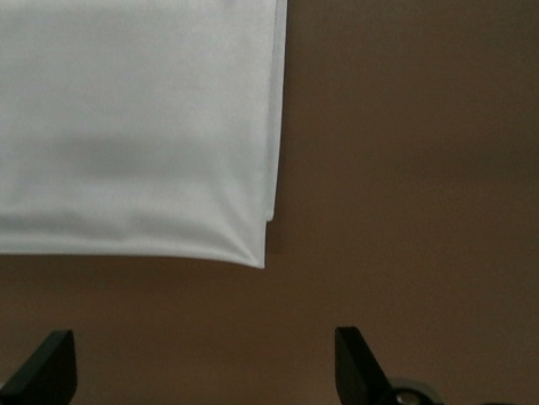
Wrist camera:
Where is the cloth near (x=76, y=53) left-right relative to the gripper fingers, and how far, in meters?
0.111 m to the left
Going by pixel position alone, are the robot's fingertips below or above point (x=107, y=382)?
above
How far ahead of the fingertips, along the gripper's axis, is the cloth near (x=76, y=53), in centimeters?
19.8 cm
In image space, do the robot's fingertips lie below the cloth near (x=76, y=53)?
yes
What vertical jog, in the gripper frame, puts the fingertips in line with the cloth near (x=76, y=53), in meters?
0.131 m up
